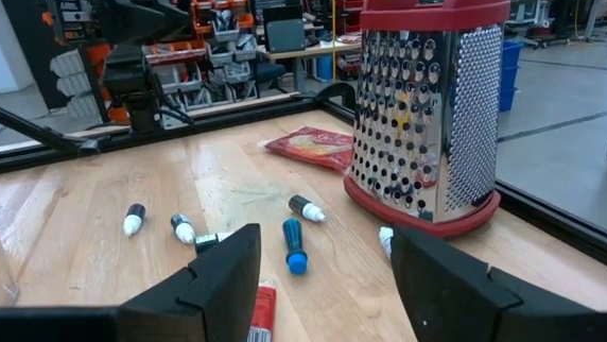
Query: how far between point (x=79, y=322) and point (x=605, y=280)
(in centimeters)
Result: 36.6
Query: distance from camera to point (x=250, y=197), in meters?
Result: 0.437
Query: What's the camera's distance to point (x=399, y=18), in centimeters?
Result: 28.4
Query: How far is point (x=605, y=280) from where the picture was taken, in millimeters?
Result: 278
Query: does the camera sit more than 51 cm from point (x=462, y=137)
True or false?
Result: false
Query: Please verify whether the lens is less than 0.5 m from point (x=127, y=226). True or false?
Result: true
